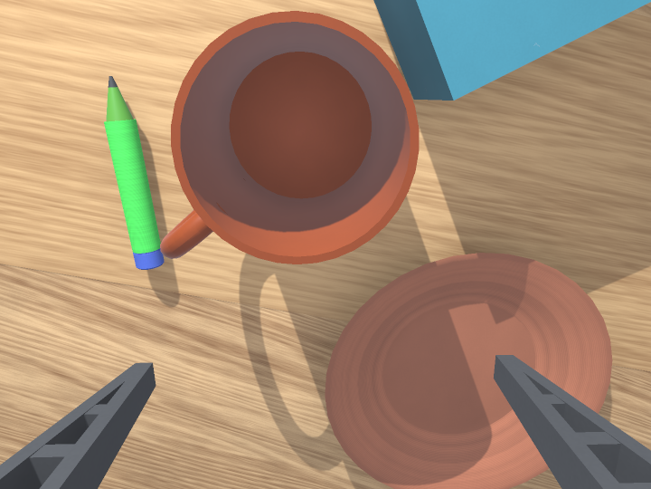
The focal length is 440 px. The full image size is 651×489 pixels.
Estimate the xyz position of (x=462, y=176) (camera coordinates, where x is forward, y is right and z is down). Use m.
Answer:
(0.255, 0.078, -0.039)

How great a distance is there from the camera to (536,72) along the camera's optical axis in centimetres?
23.9

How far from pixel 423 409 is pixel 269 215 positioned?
7.16 inches

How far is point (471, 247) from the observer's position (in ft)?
0.88

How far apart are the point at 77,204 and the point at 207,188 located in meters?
0.13

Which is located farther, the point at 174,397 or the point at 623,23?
the point at 174,397

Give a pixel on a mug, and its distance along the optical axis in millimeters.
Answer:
(291, 139), 241 millimeters

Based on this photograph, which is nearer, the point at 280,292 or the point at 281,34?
the point at 281,34

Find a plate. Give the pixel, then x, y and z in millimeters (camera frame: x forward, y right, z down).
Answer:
(440, 369), at (291, 75, 82)

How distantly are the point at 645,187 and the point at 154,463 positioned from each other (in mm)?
363

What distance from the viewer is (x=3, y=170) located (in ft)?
0.80

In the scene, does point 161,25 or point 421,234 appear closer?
point 161,25

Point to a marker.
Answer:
(132, 180)

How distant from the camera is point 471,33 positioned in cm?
16.7

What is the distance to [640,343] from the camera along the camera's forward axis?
29.5 cm

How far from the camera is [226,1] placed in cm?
22.2

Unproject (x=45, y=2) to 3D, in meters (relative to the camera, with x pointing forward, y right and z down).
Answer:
(0.220, -0.138, -0.119)

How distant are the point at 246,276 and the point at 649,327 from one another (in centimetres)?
26.3

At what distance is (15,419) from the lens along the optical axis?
29.6 cm

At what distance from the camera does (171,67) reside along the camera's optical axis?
9.10 inches
